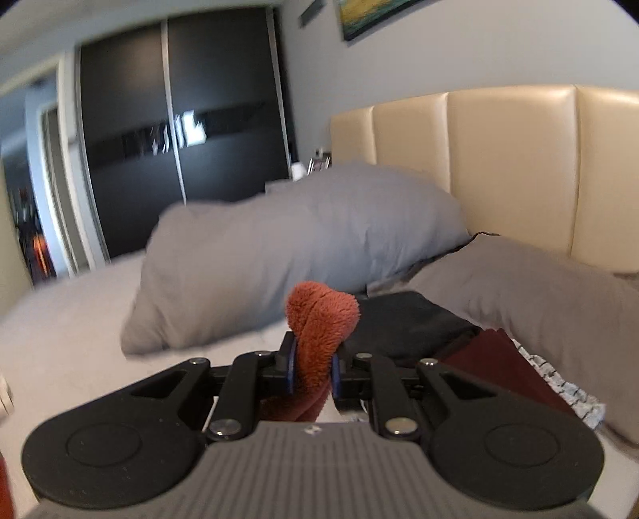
| Euclidean the headboard at pixel (507, 160)–the spot at (119, 278) | 1.41 m |
| estimated 3D distance, the spot at (129, 176) to the spot at (182, 126) | 0.56 m |
| the spot at (182, 126) depth value | 1.92 m |
| the spot at (163, 121) camera range | 1.84 m |
| Distance (the spot at (163, 121), the spot at (155, 223)) | 0.81 m |
| the spot at (396, 199) / the spot at (157, 175) distance | 1.95 m |
| the spot at (396, 199) camera distance | 0.77 m |
